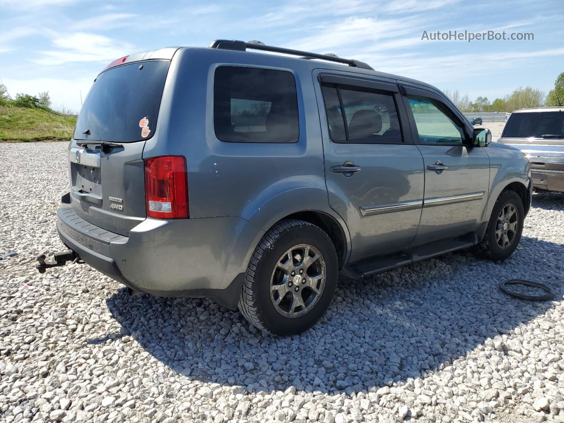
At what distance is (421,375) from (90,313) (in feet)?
8.63

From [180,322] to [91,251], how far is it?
0.96m

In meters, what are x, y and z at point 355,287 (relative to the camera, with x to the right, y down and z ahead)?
(0.72, 0.75, 4.24)

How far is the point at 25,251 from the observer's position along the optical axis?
5176 mm

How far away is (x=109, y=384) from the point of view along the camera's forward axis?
2650 mm

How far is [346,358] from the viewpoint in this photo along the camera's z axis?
9.89 feet

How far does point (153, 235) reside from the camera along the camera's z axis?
2.56 metres

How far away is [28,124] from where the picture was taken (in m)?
26.7

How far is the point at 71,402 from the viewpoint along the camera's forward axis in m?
2.50

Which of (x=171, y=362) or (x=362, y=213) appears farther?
(x=362, y=213)

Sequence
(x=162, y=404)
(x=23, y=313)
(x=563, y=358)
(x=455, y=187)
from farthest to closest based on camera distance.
(x=455, y=187) → (x=23, y=313) → (x=563, y=358) → (x=162, y=404)

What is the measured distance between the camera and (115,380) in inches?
106

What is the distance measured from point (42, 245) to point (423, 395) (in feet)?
16.0

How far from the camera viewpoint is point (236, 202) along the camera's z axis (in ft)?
9.12

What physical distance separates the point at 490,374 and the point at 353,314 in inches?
45.2

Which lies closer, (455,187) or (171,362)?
(171,362)

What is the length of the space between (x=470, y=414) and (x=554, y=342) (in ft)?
4.12

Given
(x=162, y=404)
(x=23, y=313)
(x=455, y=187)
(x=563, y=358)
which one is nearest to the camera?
(x=162, y=404)

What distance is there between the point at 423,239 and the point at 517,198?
5.84 feet

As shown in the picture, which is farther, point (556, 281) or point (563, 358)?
point (556, 281)

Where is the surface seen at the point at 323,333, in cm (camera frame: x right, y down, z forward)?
(32, 95, 335)

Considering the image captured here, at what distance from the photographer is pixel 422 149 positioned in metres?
4.02

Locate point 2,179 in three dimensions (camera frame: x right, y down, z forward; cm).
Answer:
(-734, -85, 1134)
